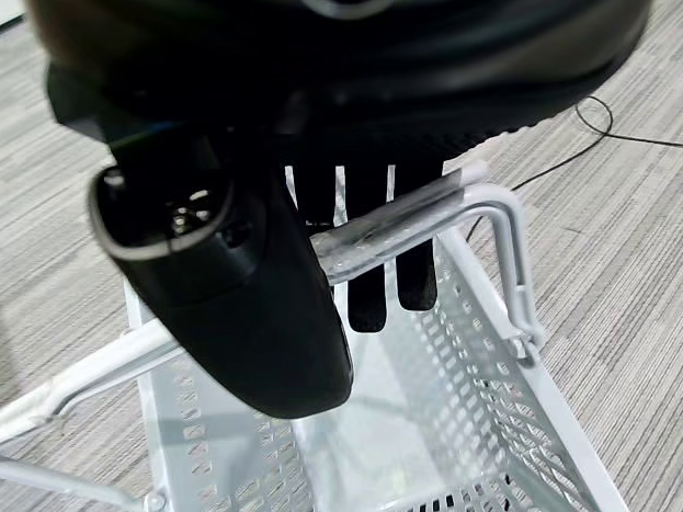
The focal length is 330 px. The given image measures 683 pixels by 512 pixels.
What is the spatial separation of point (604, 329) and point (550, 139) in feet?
1.843

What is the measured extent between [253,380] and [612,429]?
2.323 feet

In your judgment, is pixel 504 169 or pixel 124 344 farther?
pixel 504 169

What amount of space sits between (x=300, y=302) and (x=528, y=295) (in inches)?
4.46

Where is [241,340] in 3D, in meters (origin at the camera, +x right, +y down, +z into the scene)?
(-0.019, 0.016, 0.061)

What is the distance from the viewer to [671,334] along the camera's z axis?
60.8 cm

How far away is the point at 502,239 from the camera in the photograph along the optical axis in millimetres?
109

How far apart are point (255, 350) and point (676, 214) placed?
1.055m

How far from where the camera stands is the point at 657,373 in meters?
0.573

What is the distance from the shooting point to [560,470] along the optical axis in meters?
0.186

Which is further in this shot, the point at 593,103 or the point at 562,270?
the point at 593,103

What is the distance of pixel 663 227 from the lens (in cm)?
74.3

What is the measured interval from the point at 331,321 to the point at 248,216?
3.1 cm

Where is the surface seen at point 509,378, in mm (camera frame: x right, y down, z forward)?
(112, 82, 218)

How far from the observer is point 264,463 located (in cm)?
27.9

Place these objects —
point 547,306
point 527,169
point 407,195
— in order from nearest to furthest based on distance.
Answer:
point 407,195, point 547,306, point 527,169

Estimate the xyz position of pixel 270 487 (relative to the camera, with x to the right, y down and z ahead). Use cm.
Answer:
(-6.0, 19.5, 27.1)

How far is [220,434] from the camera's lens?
0.835ft

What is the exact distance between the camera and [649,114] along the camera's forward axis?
3.039 ft

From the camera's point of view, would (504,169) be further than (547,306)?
Yes

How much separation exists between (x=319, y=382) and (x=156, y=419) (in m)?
0.204

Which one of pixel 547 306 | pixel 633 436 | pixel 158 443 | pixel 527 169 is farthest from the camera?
pixel 527 169

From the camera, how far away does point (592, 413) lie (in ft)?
1.814
